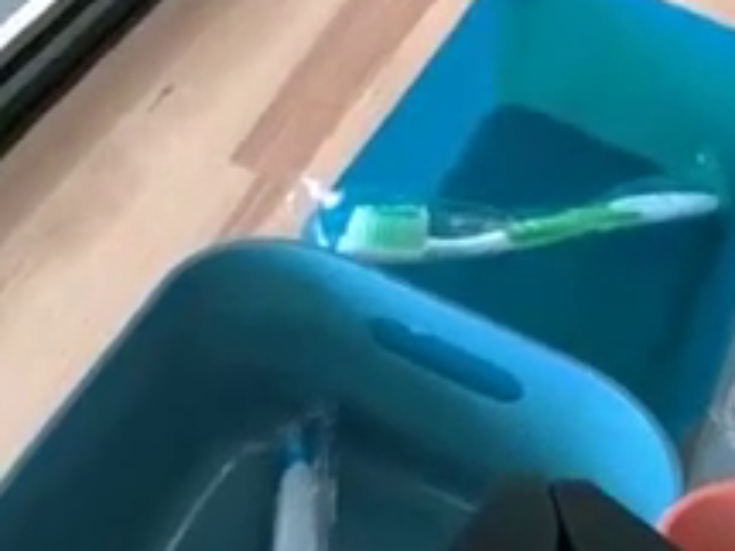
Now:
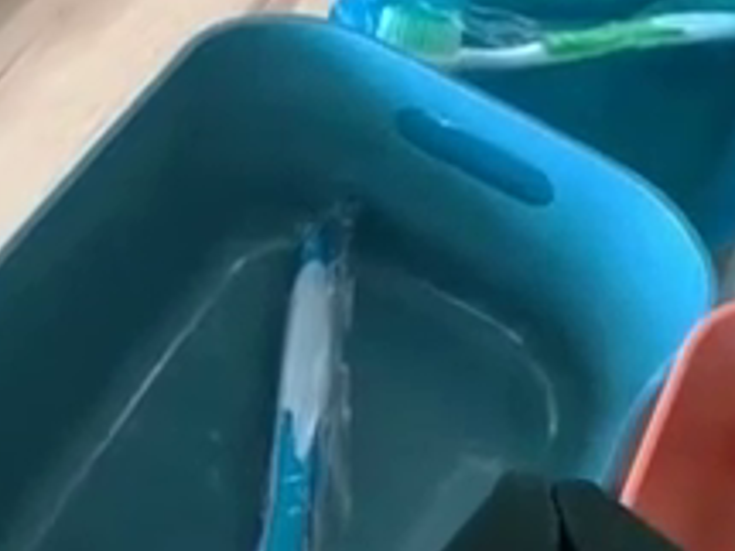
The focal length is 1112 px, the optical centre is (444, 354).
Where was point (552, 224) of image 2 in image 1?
[522, 417]
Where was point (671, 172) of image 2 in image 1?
[633, 359]
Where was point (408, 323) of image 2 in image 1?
[392, 515]
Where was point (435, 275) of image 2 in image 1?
[416, 467]
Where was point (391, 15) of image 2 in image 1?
[362, 214]
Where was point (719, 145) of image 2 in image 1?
[679, 327]
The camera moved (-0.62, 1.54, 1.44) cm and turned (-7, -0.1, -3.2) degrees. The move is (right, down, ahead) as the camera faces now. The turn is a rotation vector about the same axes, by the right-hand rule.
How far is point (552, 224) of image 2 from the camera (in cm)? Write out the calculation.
Match in image 1: (522, 417)
Lens distortion: small
With the camera's turn undone = (522, 417) rotated by (7, 0.1, 3.2) degrees = (524, 285)
Shift in y = 285 - 224 = 61 px
Pixels from centre = 285 - 354 = -69 px
Depth = (focal length * move down - pixels from centre * move ahead) / shift = (1112 * 1.54 - (-69) * 1.44) / 61 = (1712.48 - (-99.36)) / 61 = 1811.84 / 61 = 29.7 cm
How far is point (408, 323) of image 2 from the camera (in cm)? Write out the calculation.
Match in image 1: (392, 515)
Lens distortion: small
With the camera's turn undone = (392, 515) rotated by (7, 0.1, 3.2) degrees = (389, 375)
Shift in y = 375 - 323 = 52 px
Pixels from centre = 375 - 354 = 21 px
Depth = (focal length * move down - pixels from centre * move ahead) / shift = (1112 * 1.54 - 21 * 1.44) / 52 = (1712.48 - 30.24) / 52 = 1682.24 / 52 = 32.4 cm
